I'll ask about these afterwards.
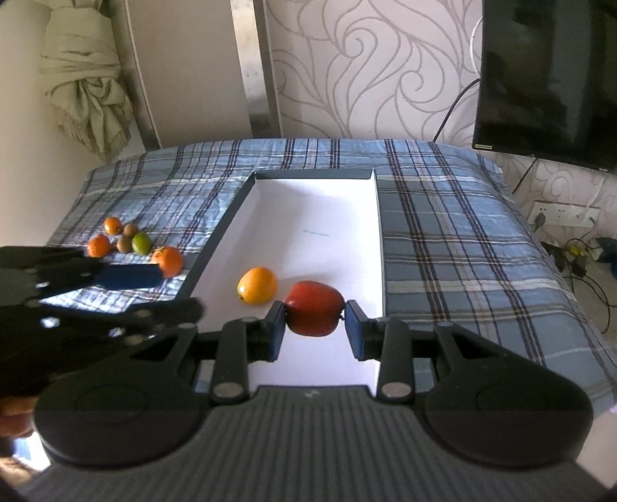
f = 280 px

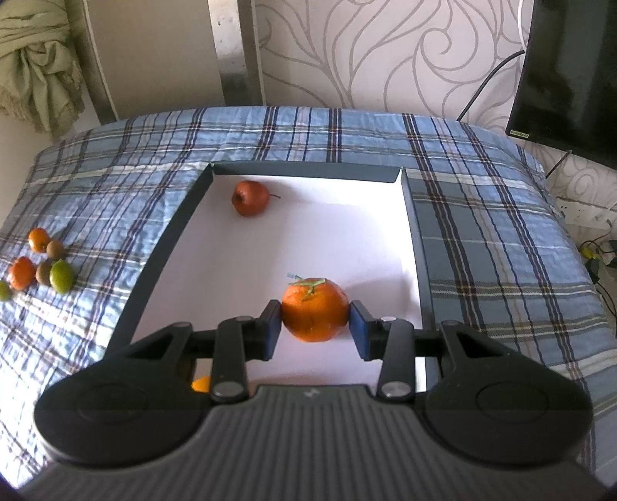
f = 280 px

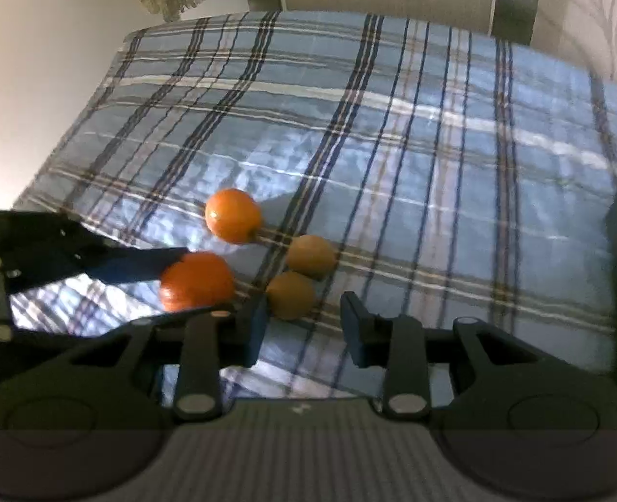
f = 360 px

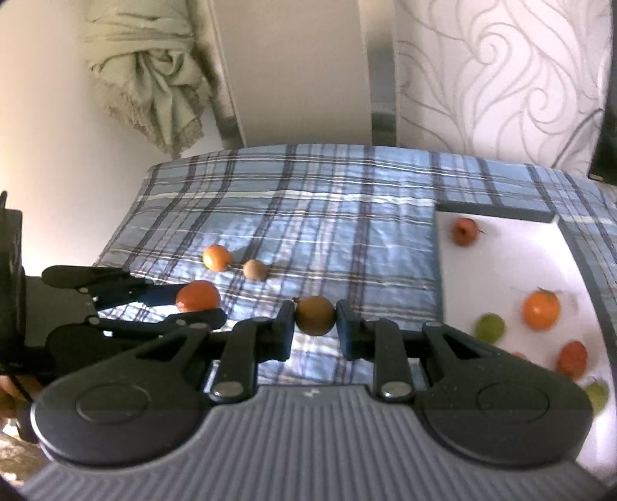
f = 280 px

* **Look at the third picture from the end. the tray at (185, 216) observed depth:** 21.1 cm
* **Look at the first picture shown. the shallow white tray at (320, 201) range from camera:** 39.0 cm
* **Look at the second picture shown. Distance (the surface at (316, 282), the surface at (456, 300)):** 11.5 cm
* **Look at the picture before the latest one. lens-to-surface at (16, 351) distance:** 9.3 cm
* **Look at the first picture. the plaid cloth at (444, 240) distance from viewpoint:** 31.7 cm
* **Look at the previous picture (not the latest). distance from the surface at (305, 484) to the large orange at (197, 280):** 13.9 cm
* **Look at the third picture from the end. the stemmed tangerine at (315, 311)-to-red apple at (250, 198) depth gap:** 10.4 cm
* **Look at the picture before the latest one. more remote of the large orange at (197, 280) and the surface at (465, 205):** the surface at (465, 205)
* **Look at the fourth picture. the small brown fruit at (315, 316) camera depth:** 13.0 cm
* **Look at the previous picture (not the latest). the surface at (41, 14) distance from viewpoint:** 28.2 cm
